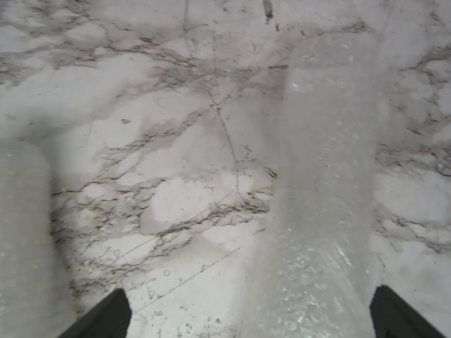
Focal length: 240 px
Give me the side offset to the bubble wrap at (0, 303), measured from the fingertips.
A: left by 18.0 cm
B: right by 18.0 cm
A: left by 18.0 cm
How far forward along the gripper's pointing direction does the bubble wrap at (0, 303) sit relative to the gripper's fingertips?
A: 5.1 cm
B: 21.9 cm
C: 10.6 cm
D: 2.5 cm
A: 5.1 cm
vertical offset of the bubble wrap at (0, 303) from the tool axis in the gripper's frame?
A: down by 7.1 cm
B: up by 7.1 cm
A: down by 7.1 cm
